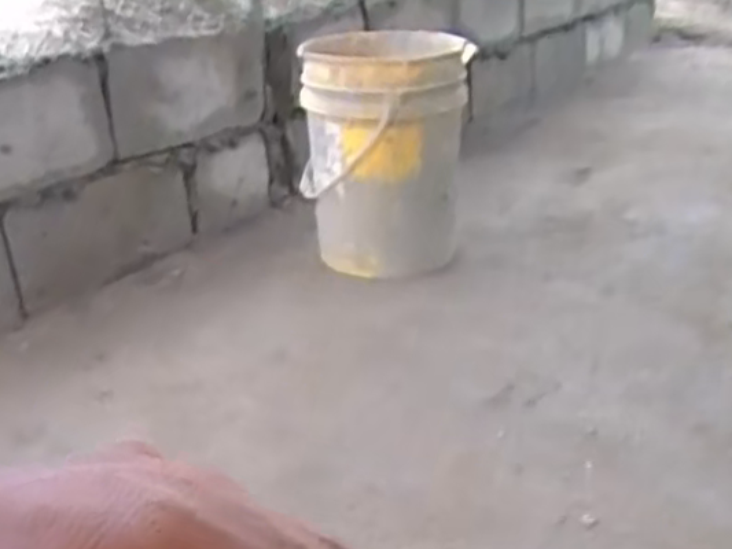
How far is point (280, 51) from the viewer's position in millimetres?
1863

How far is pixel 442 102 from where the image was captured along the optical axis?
5.146 ft

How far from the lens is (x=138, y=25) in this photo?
2.59m

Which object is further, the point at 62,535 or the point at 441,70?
the point at 441,70

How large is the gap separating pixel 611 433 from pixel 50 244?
990mm

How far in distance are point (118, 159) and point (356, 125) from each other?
1.458 feet

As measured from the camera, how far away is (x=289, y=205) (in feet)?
6.27

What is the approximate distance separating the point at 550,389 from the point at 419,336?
0.743 ft

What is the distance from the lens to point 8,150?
1470mm

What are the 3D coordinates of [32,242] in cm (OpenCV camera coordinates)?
(-57.3, -5.5, 154.4)

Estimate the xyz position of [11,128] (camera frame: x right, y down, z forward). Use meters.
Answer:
(-0.572, -0.236, 1.452)

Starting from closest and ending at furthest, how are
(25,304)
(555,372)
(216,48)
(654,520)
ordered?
(654,520) < (555,372) < (25,304) < (216,48)

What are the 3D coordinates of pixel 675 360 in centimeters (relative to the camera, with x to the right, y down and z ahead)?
(47.0, 13.1, 135.7)

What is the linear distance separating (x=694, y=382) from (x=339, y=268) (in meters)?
0.72

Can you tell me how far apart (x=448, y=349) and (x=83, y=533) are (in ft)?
4.23

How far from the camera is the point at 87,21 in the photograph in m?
2.53

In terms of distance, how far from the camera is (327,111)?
157.5 centimetres

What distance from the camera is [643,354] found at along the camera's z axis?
136.7 cm

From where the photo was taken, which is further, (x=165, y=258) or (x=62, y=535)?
(x=165, y=258)

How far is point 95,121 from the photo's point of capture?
1.58m

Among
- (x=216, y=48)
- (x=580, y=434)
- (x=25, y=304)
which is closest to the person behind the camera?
(x=580, y=434)

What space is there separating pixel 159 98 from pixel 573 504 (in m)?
1.07

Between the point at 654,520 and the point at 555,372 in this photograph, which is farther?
the point at 555,372
